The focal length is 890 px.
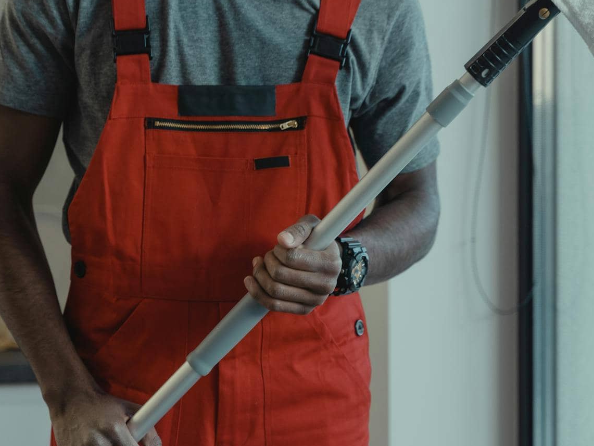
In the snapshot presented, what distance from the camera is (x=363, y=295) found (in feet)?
5.57

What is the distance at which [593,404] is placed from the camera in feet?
4.96

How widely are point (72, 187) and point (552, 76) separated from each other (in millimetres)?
933

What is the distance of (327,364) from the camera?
921mm

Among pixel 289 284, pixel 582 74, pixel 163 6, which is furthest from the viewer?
pixel 582 74

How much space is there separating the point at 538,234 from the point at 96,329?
0.95 meters

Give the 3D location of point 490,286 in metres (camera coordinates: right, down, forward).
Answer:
(0.36, 0.12, 1.67)

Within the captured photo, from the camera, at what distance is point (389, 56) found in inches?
39.5

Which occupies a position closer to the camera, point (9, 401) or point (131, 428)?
point (131, 428)

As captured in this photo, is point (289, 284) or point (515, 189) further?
point (515, 189)

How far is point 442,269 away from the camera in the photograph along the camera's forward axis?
5.38ft

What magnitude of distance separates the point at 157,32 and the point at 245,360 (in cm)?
35

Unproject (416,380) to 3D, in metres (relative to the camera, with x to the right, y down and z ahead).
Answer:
(0.22, 0.29, 1.63)

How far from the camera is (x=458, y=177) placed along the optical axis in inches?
65.1

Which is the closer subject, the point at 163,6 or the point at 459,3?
the point at 163,6

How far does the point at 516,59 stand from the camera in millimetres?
1665

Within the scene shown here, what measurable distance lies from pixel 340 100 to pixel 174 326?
0.30 meters

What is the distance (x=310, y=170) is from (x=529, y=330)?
0.87 meters

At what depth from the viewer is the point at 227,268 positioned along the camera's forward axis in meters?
0.89

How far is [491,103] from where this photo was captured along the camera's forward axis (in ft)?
5.48

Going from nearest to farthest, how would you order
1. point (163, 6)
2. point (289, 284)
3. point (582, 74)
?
point (289, 284)
point (163, 6)
point (582, 74)

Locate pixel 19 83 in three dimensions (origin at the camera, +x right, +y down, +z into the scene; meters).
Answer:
(-0.29, -0.14, 0.91)

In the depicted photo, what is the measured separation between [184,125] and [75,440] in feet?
1.06
